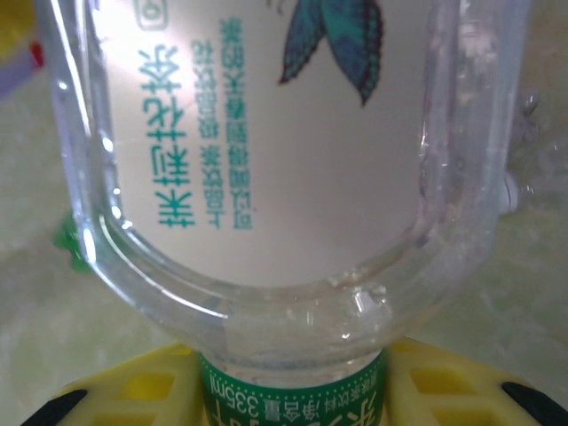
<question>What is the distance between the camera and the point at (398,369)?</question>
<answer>7 centimeters</answer>
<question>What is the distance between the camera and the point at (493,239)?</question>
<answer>26 centimeters</answer>
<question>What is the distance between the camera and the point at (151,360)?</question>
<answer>8 centimeters</answer>
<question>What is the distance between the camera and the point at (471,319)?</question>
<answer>24 centimeters</answer>
